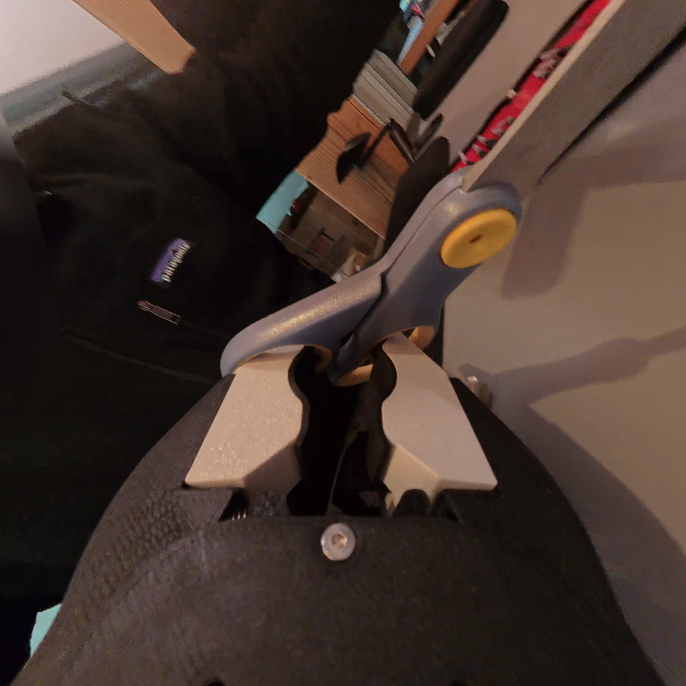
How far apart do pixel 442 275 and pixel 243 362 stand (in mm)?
70

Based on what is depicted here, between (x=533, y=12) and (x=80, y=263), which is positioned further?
(x=533, y=12)

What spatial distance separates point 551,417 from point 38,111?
2856 millimetres

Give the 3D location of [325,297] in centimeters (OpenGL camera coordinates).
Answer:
(-0.6, 1.4, -9.0)

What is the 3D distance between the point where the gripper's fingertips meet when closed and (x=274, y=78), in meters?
0.299

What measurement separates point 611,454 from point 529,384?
0.047 meters

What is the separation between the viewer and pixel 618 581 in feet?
0.324

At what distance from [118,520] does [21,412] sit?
0.224 metres

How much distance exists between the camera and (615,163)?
0.576 ft

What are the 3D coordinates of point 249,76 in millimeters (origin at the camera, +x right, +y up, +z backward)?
(-96, 272, -294)

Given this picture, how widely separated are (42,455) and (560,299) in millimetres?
343

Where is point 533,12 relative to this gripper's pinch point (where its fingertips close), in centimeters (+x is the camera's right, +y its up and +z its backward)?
(25.2, 42.4, -23.0)

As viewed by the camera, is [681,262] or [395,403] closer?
[395,403]

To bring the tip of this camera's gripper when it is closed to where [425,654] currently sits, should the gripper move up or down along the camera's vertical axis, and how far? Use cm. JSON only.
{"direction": "down", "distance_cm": 5.6}

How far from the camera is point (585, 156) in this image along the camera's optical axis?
198 mm

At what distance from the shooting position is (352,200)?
0.834 m

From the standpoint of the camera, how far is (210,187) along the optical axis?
31.4 centimetres

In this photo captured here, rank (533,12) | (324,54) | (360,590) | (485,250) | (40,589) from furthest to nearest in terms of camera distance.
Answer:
(533,12) → (324,54) → (40,589) → (485,250) → (360,590)

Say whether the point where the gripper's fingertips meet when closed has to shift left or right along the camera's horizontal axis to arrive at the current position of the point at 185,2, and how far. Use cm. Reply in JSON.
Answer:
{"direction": "left", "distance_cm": 15.5}

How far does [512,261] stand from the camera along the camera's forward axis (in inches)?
8.28

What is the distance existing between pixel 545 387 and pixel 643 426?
4.1cm

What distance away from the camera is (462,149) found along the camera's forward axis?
0.350 meters

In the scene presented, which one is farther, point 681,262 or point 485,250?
point 681,262

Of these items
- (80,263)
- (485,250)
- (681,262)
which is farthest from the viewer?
(80,263)

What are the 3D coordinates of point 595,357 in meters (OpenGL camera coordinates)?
(0.120, -0.007, -0.137)

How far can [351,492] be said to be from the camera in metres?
0.213

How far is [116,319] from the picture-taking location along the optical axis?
9.20 inches
